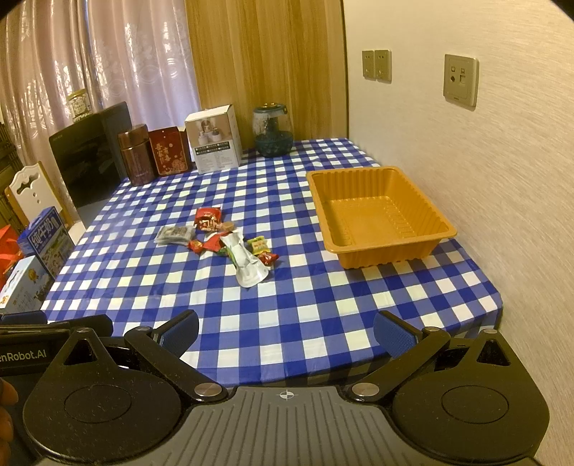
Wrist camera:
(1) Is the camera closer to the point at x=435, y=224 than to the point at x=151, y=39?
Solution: Yes
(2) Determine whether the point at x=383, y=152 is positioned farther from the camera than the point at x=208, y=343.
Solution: Yes
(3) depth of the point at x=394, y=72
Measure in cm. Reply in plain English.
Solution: Its depth is about 51.3 cm.
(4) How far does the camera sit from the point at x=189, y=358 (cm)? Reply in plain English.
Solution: Estimated at 31.8 cm.
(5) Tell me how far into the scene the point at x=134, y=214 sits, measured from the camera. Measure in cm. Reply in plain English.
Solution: Roughly 64.6 cm from the viewpoint.
